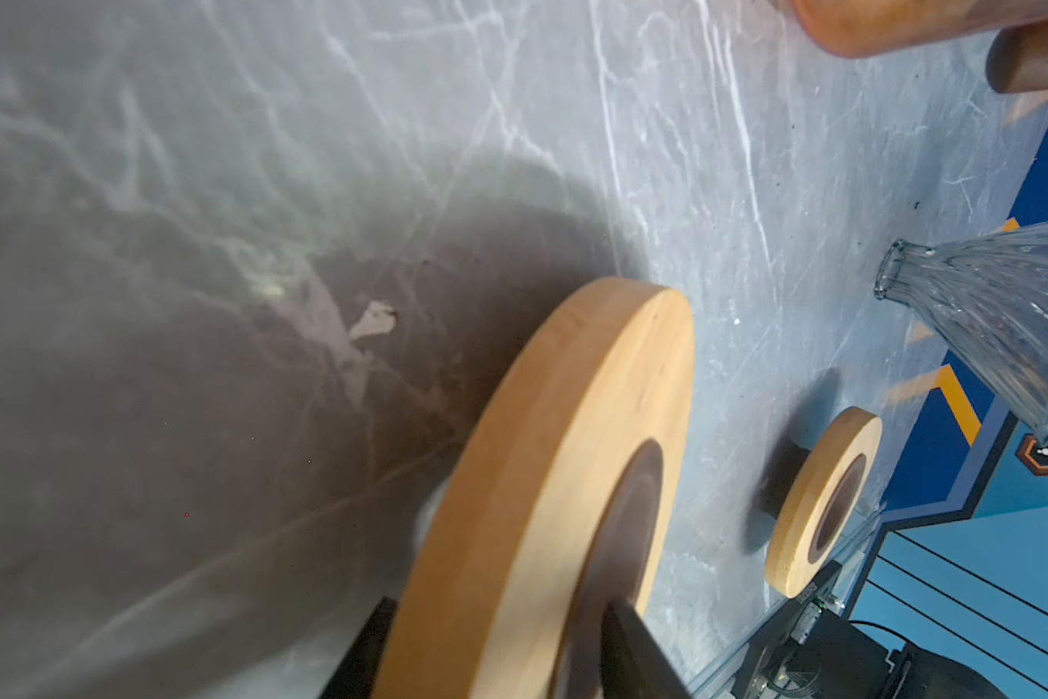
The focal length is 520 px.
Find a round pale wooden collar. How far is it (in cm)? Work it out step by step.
Pixel: (837, 466)
Edge pixels: (776, 589), (866, 411)
Apparent size = √((866 − 776)² + (589 − 411)²) = 199 px
Actual size ≈ 9.3 cm
Depth = focal length × actual size ÷ apparent size = 520 × 9.3 ÷ 199 = 24.3 cm
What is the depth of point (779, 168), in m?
0.160
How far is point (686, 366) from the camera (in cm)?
11.0
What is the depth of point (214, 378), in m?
0.071
